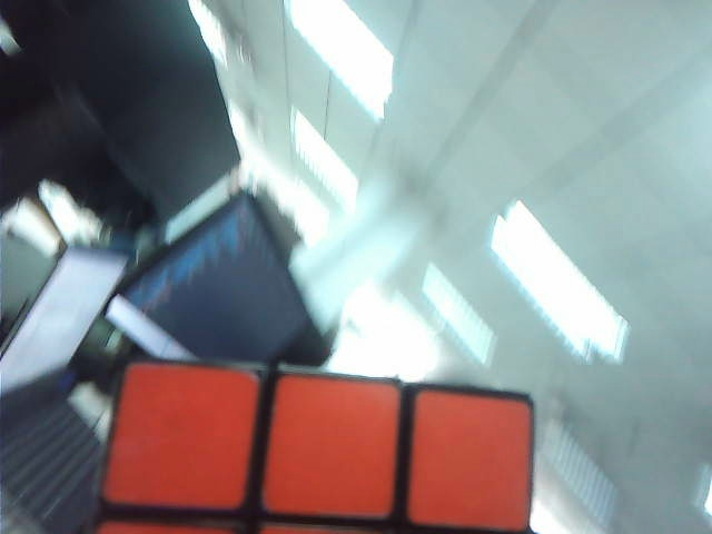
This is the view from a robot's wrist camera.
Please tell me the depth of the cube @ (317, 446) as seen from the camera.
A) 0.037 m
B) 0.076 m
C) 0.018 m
B) 0.076 m
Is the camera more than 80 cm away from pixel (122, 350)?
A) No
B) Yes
B) Yes
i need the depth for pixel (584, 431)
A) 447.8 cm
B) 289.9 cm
A) 447.8 cm
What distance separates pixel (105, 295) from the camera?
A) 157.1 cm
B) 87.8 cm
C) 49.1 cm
B) 87.8 cm
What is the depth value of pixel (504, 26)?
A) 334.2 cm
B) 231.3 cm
B) 231.3 cm
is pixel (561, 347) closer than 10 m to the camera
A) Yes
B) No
A) Yes
